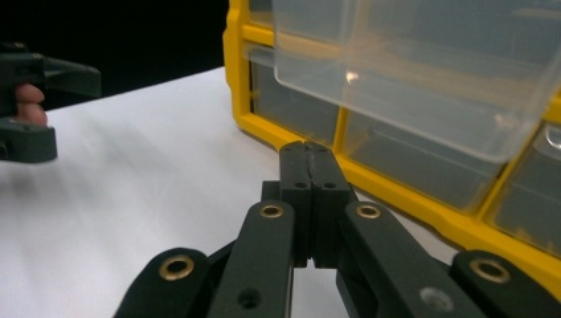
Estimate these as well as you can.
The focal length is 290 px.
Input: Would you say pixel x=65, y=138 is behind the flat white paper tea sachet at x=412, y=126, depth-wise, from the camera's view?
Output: I don't see the flat white paper tea sachet anywhere in the frame.
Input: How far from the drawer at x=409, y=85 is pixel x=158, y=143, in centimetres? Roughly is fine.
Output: Best guess: 26 cm.
